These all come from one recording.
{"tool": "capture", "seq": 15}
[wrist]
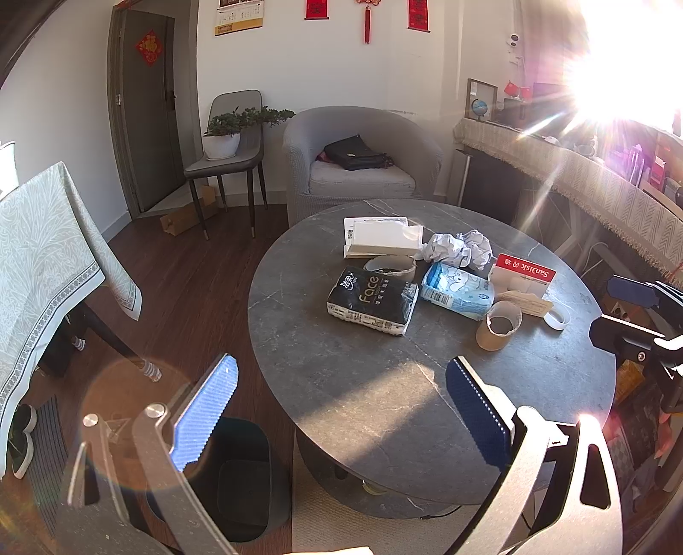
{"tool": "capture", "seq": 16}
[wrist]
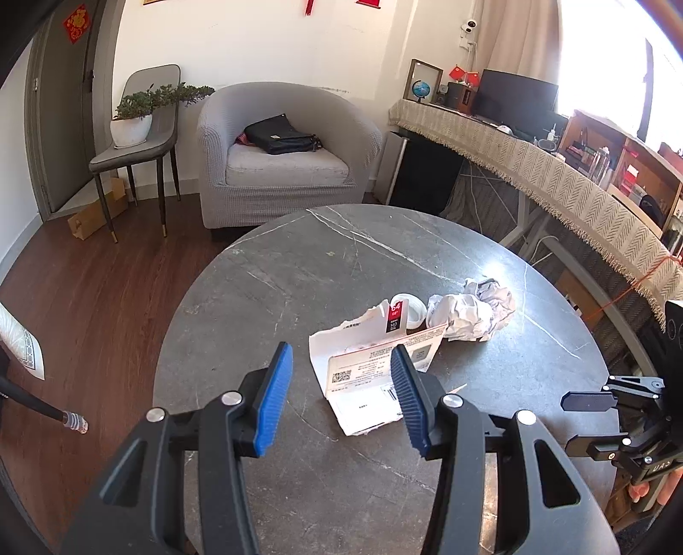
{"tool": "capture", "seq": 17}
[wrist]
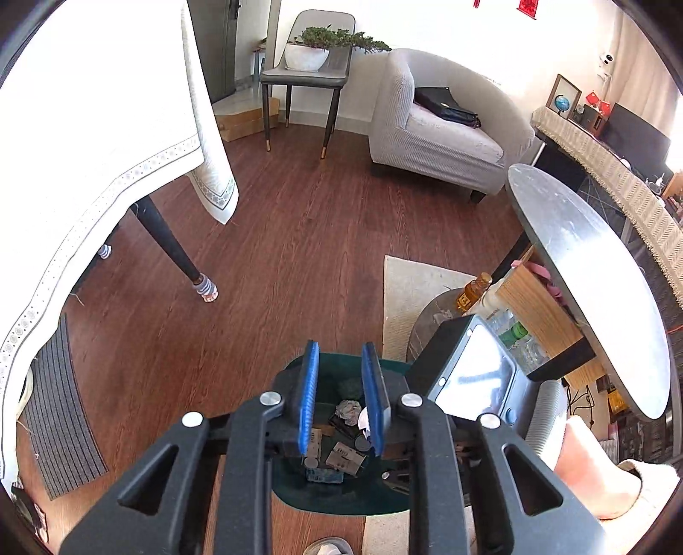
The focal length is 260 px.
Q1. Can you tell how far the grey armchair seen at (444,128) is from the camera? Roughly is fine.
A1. 886 millimeters

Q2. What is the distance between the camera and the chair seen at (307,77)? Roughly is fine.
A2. 898 millimeters

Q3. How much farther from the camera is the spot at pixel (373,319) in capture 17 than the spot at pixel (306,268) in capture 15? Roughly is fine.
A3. 425 millimeters

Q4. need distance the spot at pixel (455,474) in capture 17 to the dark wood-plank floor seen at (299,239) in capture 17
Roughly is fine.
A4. 855 millimeters

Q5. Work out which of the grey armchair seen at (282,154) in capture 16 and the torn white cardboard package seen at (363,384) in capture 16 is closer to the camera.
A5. the torn white cardboard package

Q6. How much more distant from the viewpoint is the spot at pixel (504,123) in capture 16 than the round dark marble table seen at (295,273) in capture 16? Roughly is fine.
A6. 842 millimeters

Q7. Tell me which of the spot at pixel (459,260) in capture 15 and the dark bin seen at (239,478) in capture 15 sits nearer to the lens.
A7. the spot at pixel (459,260) in capture 15

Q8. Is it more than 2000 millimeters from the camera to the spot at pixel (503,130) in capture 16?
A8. no

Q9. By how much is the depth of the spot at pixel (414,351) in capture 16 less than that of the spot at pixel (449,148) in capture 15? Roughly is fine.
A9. 1362 millimeters

